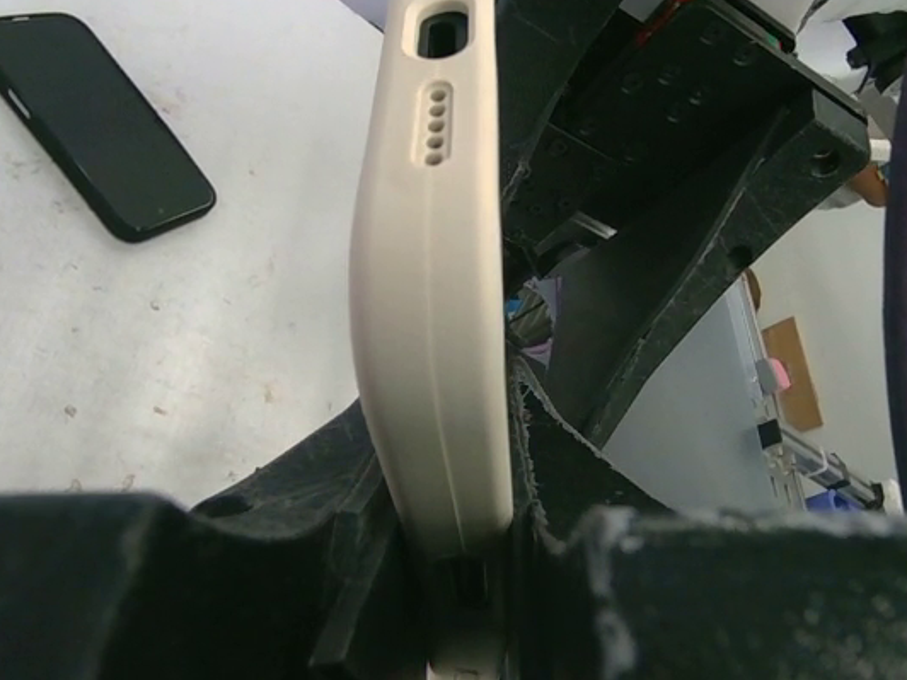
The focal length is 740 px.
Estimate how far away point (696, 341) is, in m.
0.880
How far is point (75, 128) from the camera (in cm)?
41.9
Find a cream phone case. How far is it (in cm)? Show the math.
Location: (428, 321)
Opposite edges: (353, 243), (500, 237)
Size in the image = sqrt((500 - 353)^2 + (243 - 237)^2) = 147 px
True size ≈ 1.3 cm
Depth = focal length * true size / size in the image = 740 * 1.3 / 147 = 6.5 cm
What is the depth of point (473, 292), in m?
0.062
